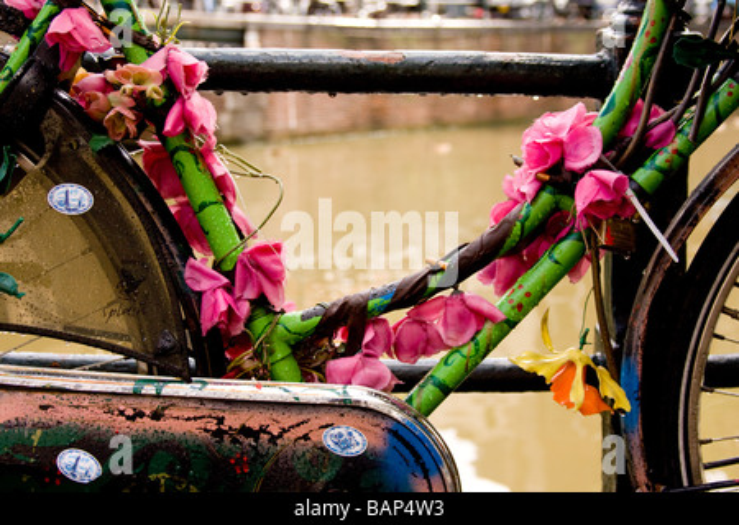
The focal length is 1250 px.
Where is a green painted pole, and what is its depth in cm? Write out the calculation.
Location: (501, 330)
Edge pixels: (416, 409), (582, 237)
Size in the image = sqrt((582 - 416)^2 + (409 - 237)^2) = 239 px
Real size: about 22.6 cm
Distance = focal length * real size / size in the image = 1250 * 22.6 / 239 = 118.2 cm
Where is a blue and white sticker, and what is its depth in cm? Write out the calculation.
Location: (71, 199)
Edge pixels: (46, 196), (94, 202)
Size in the image = sqrt((94 - 46)^2 + (202 - 196)^2) = 48 px
Real size: about 4.3 cm
Distance = focal length * real size / size in the image = 1250 * 4.3 / 48 = 112.0 cm
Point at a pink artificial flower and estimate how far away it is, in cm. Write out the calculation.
Location: (189, 97)
Edge pixels: (168, 45), (211, 146)
Size in the image = sqrt((211 - 168)^2 + (146 - 45)^2) = 110 px
Real size: about 10.0 cm
Distance = focal length * real size / size in the image = 1250 * 10.0 / 110 = 113.6 cm
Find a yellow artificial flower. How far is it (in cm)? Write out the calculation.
Location: (573, 378)
Edge pixels: (526, 351), (628, 410)
Size in the image = sqrt((628 - 526)^2 + (410 - 351)^2) = 118 px
Real size: about 10.9 cm
Distance = focal length * real size / size in the image = 1250 * 10.9 / 118 = 115.5 cm
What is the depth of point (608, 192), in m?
1.120
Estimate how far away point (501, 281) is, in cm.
122.0
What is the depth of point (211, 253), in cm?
120.7
